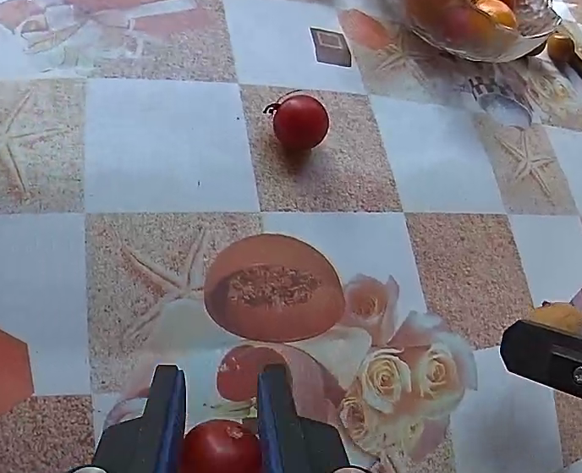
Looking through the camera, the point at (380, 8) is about 288 millimetres away.
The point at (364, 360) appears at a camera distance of 190 millimetres.
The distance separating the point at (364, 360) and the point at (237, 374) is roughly 49 millimetres.
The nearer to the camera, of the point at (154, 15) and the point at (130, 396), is the point at (130, 396).
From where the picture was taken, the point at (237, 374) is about 171 millimetres away.
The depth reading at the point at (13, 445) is 135 millimetres.
